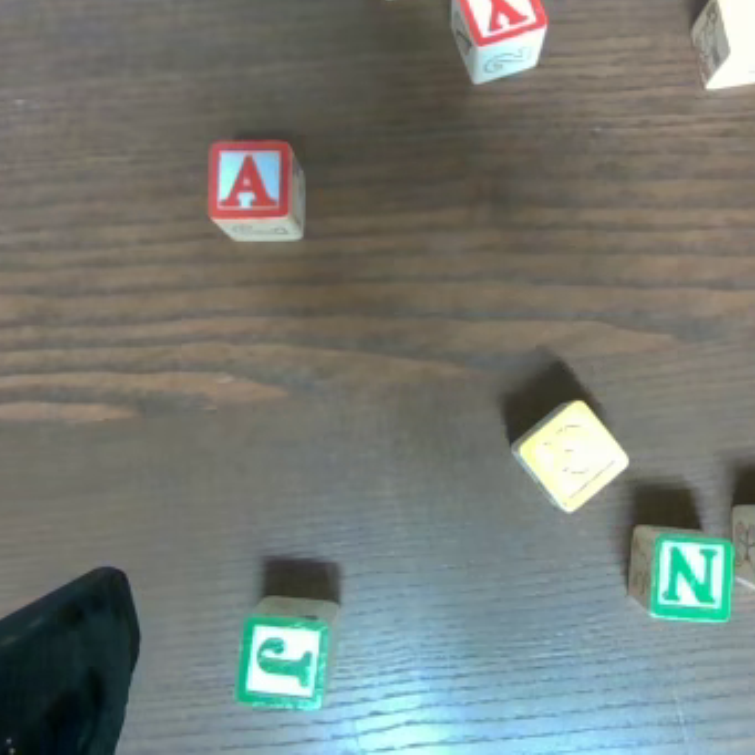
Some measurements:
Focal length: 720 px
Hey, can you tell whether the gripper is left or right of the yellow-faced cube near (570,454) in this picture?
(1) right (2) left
2
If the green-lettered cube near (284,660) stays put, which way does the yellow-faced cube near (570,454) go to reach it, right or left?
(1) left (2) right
1
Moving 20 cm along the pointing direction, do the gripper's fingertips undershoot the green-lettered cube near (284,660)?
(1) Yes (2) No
2
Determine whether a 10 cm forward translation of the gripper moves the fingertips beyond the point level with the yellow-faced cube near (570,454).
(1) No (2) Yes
1
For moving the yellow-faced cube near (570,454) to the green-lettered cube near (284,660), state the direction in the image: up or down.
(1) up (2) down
2
